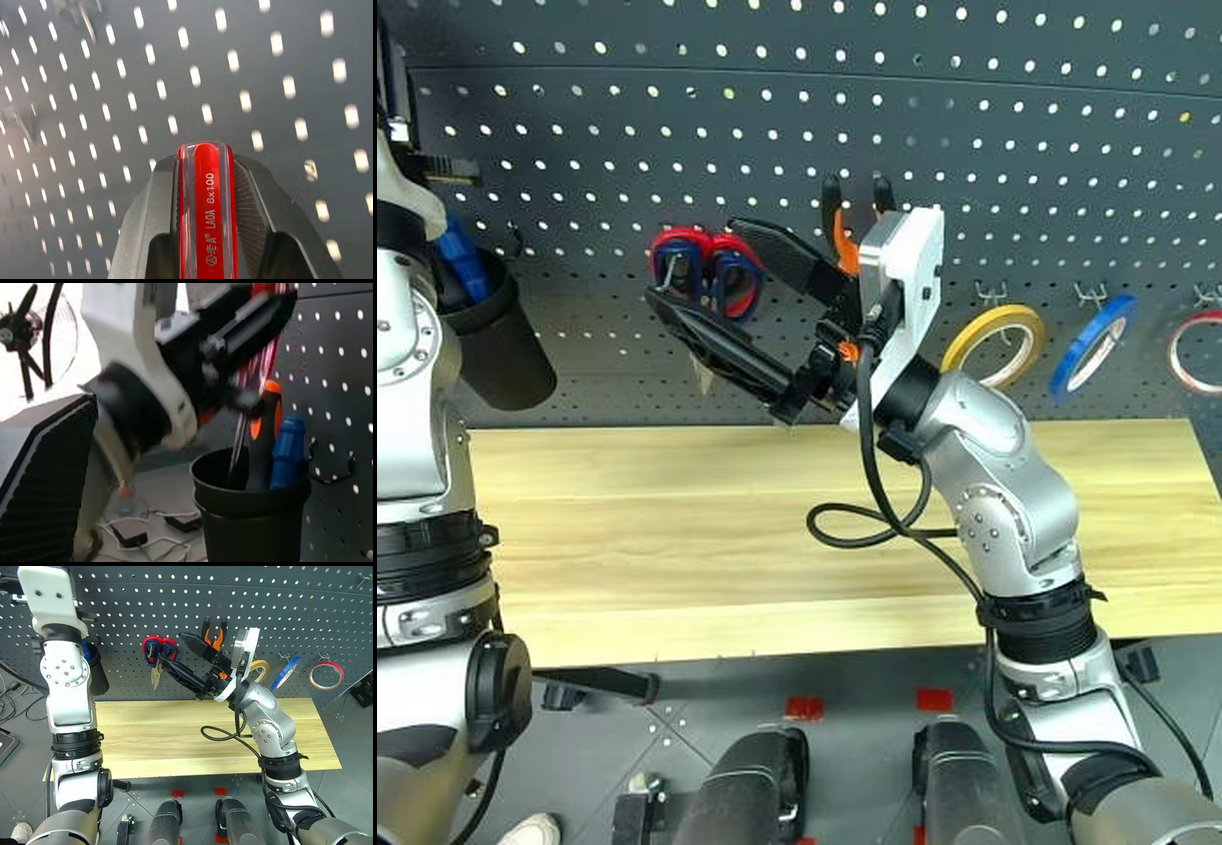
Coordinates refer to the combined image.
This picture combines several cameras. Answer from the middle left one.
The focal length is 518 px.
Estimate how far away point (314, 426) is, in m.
0.382
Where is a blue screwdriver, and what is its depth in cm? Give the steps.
Position in the image: (288, 447)
Edges: (272, 451), (305, 453)
Size in pixels = √((305 − 272)² + (453 − 451)²) = 33 px
Actual size ≈ 2.2 cm
Distance from the camera = focal length × actual size / size in pixels = 518 × 2.2 / 33 = 34.5 cm
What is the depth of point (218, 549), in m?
0.333
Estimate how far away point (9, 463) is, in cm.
7.3
